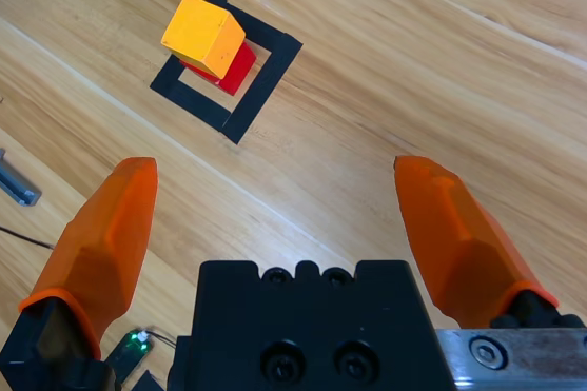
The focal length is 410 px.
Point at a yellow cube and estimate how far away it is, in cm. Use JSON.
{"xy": [204, 36], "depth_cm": 28.3}
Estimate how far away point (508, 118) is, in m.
0.305
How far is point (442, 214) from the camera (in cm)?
11.1
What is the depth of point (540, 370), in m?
0.070
